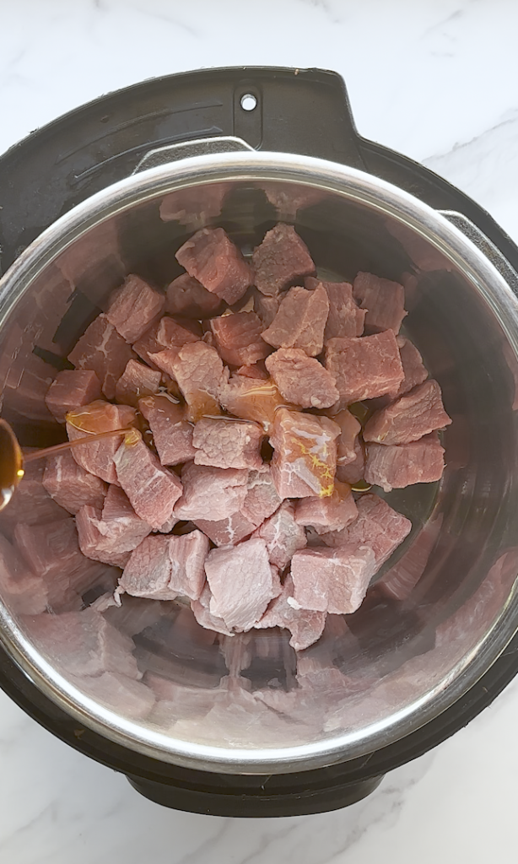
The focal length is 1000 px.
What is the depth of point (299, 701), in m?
0.422
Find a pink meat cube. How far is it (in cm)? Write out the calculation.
Position in the image: (241, 583)
Edge pixels: (237, 630), (245, 540)
Size in pixels = sqrt((245 - 237)^2 + (630 - 540)^2) = 90 px
Physical size ≈ 4.1 cm
Distance = focal length * physical size / size in pixels = 1000 * 4.1 / 90 = 45.6 cm
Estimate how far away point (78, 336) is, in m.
0.447
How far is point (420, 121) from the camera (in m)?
0.474
